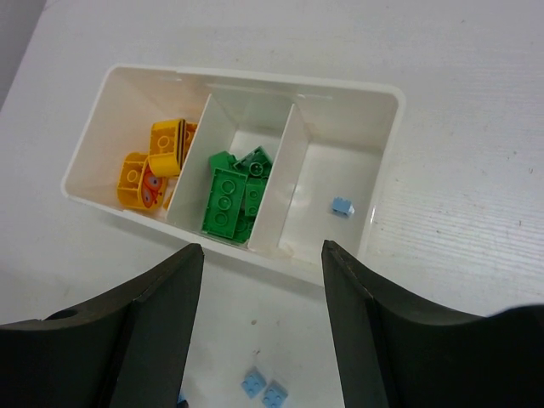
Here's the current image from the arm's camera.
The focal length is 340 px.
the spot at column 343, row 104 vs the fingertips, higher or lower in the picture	Higher.
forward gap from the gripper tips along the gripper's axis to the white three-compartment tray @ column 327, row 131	17 centimeters.
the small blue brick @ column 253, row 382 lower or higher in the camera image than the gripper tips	Lower.
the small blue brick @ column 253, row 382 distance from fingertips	20 centimeters.
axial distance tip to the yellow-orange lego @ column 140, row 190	15 centimeters.
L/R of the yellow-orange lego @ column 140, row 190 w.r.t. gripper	Left.
